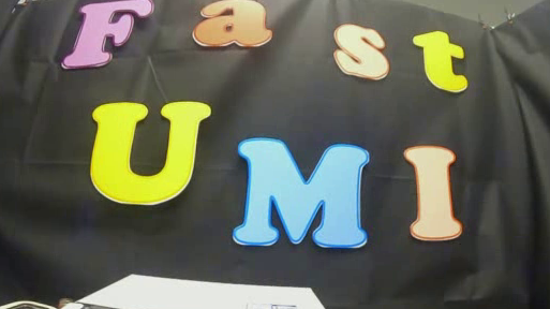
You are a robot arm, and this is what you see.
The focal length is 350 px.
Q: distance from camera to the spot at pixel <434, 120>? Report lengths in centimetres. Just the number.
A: 98.0
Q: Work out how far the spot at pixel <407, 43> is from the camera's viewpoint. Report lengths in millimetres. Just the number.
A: 1067
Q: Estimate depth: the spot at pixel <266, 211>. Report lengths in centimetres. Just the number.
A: 84.2
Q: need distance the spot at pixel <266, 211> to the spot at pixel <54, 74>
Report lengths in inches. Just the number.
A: 31.5
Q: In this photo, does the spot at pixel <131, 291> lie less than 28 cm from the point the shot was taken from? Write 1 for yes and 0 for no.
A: 0
